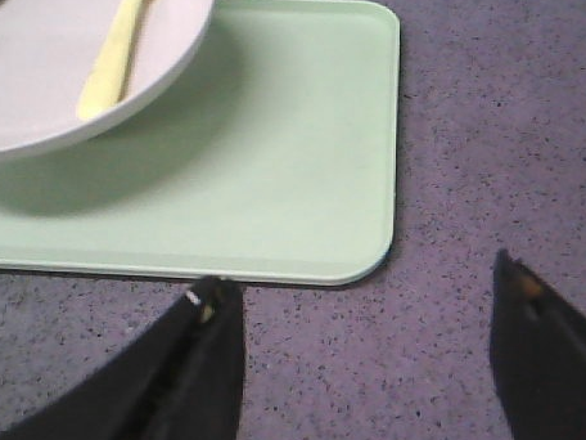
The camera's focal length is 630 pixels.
**From the jaws, how far left or right is the fork seen at (122, 28) (inches)?**
6.5 inches to the left

**Say how far the tool tip is from the tray seen at (292, 158). I need it in inches.**
11.3 inches

**whats the distance to the plate seen at (21, 67) from the gripper fingers
I need it in inches.**
16.6 inches

**tcp to the fork seen at (122, 28) along the approach axis, how far
I need it in inches.**
13.6 inches

